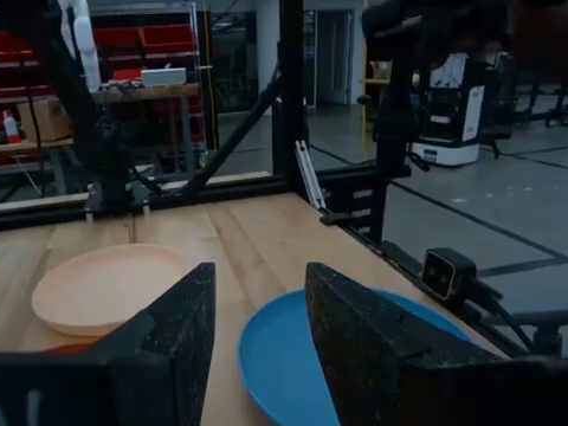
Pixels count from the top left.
To bring the fingertips to the tan plate at (104, 284), the gripper must move 0.177 m left, 0.198 m down and 0.341 m forward.
To bring the fingertips to the blue plate at (281, 370), the gripper must move 0.032 m right, 0.184 m down and 0.170 m forward.
